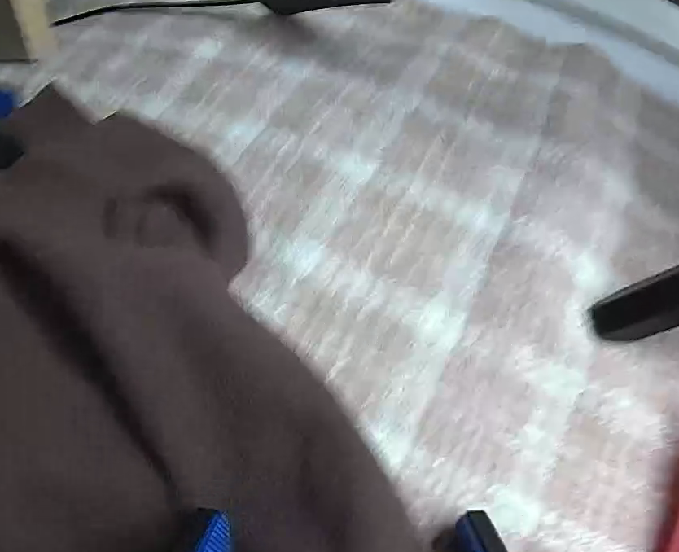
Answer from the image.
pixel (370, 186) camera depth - 19.3 cm
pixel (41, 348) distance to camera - 13.3 cm
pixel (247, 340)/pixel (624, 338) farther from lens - pixel (624, 338)
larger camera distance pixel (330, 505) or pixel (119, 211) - pixel (119, 211)
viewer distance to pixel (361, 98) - 21.6 cm
